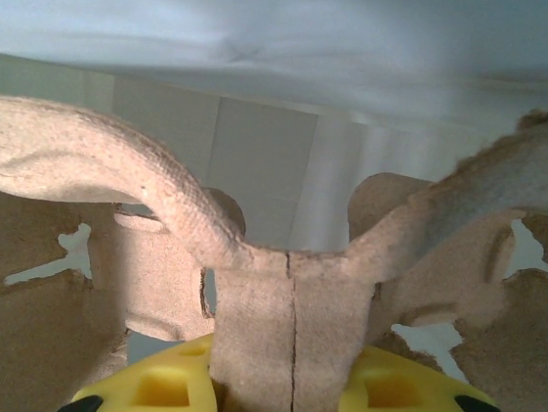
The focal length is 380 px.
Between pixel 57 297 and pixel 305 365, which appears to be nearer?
pixel 305 365

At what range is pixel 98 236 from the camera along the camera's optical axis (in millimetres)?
110

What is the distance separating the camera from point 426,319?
10.9 centimetres

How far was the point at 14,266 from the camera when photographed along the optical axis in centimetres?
10.4

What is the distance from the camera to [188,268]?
0.10 m

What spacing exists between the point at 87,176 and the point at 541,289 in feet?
0.40

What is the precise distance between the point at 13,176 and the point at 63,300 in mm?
58

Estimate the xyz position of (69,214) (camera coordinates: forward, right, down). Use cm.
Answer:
(11.0, -6.0, 0.3)

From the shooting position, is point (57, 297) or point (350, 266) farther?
point (57, 297)

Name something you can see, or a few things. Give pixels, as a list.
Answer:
- pulp carrier [143,202]

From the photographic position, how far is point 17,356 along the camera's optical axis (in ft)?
0.34

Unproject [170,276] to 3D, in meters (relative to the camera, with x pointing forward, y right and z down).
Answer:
(0.106, -0.029, 0.020)

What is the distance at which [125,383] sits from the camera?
0.07 metres

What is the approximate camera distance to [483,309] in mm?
113

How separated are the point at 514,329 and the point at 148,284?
0.351 feet

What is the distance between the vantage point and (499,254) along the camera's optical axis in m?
0.10

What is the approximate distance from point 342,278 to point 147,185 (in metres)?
0.04
